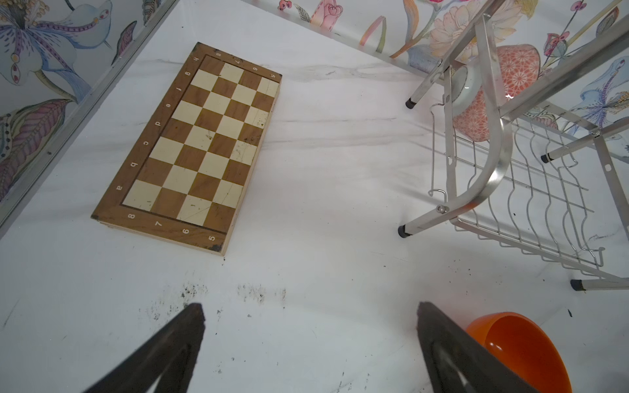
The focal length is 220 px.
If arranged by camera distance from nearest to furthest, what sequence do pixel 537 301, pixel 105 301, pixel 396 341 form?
pixel 105 301 → pixel 396 341 → pixel 537 301

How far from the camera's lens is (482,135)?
0.294 meters

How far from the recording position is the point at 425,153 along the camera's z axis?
0.370 meters

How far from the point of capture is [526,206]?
1.246ft

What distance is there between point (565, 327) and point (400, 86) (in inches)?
17.00

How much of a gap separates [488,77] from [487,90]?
15 millimetres

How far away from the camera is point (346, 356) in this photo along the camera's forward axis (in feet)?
0.789

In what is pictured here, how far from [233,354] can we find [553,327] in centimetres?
43.6

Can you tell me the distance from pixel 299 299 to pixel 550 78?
0.947 feet

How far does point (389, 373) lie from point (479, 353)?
0.231 m

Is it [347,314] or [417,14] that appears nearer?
[347,314]

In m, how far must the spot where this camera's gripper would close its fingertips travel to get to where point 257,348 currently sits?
0.171

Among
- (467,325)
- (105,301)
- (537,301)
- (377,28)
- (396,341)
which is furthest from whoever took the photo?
(377,28)

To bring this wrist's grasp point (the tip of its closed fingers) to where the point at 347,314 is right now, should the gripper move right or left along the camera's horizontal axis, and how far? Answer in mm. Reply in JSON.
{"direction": "right", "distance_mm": 41}

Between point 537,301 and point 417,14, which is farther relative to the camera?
point 417,14

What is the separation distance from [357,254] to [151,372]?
0.244 m

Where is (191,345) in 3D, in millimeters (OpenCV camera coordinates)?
(-46, 55, 84)

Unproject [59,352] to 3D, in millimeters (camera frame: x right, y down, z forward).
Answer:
(-217, 130, 189)

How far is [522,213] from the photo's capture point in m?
0.375

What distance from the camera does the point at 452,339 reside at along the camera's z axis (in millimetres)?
75

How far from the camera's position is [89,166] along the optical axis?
0.242 metres

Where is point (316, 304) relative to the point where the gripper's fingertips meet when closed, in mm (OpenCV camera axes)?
(6, 70, 156)

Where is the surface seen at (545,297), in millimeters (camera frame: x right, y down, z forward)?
(351, 148, 330)

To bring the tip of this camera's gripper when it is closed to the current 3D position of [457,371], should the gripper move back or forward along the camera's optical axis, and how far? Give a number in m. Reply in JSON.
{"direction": "back", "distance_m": 0.020}

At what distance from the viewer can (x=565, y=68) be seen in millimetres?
161

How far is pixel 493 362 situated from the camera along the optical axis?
6.4 cm
